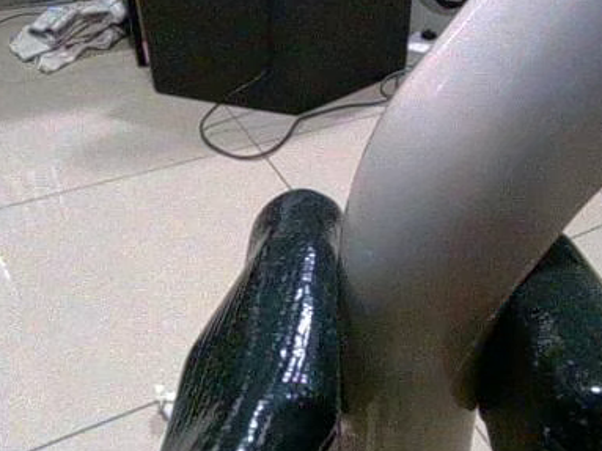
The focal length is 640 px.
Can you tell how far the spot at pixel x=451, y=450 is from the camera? ~9.5 cm.
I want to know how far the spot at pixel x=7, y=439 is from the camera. ~81.4 cm.
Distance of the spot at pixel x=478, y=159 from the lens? ~5.8 cm.
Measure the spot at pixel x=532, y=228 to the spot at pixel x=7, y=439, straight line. ~87.7 cm.
